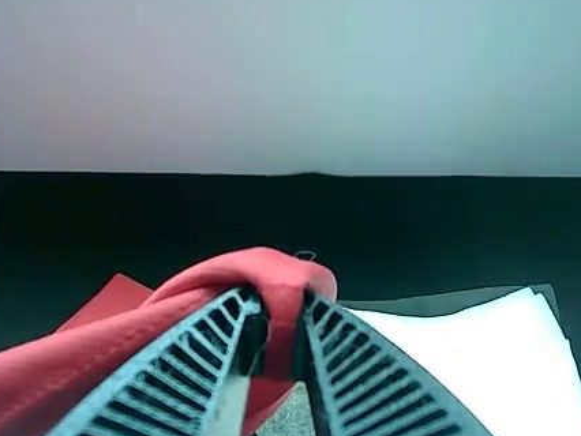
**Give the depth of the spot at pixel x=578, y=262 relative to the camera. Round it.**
51 cm

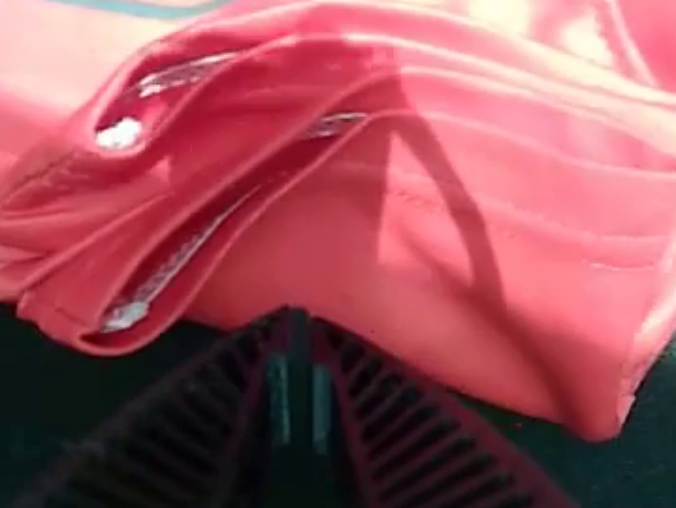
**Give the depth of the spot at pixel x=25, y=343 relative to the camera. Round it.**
20 cm

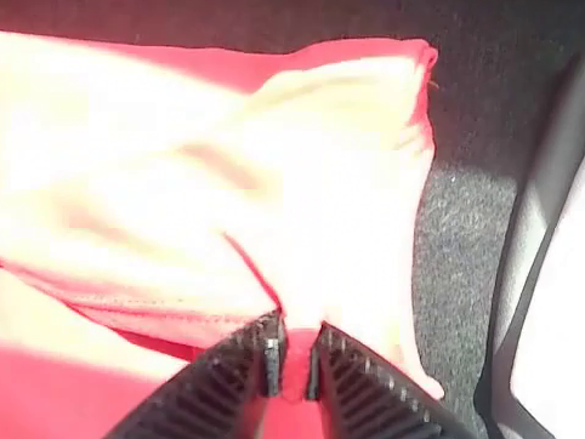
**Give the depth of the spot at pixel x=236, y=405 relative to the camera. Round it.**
10 cm

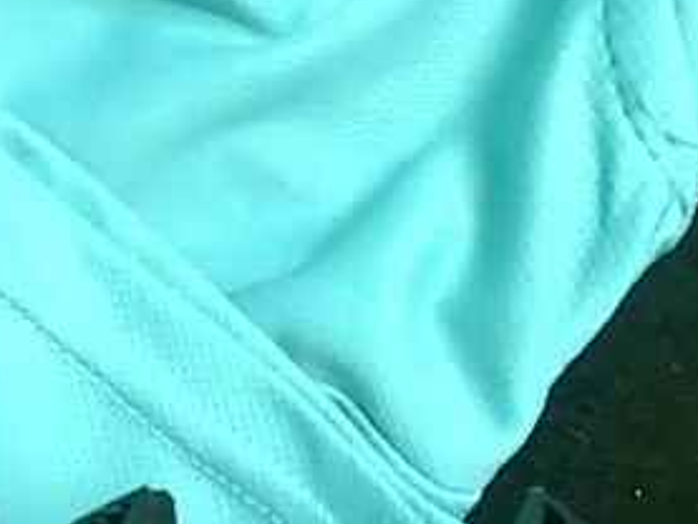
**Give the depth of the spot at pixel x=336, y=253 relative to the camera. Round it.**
16 cm

